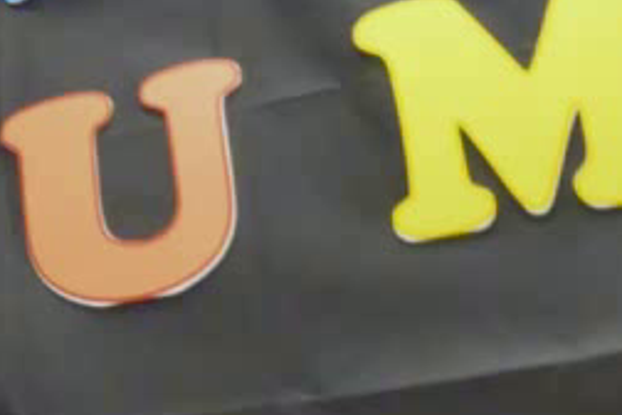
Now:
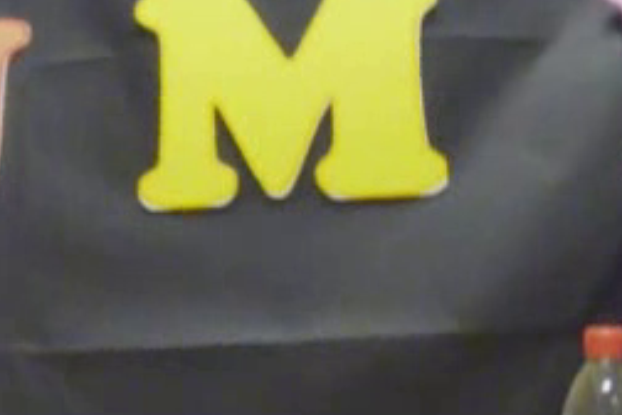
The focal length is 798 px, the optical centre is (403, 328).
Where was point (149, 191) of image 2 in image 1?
[404, 222]
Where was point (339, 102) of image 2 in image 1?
[585, 108]
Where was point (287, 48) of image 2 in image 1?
[521, 58]
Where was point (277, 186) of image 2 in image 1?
[537, 202]
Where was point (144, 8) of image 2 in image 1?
[362, 32]
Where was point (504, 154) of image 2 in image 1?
out of view
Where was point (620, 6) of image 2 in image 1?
out of view
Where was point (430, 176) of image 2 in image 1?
out of view
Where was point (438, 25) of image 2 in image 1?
out of view
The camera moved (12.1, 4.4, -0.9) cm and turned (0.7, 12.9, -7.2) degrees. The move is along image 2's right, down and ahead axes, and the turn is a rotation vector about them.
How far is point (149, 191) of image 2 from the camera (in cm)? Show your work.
Match in image 1: (404, 222)
Lens distortion: too large to triangulate
Depth ≈ 88.1 cm
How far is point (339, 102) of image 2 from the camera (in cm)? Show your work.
Match in image 1: (585, 108)
Lens distortion: too large to triangulate
Depth ≈ 88.5 cm
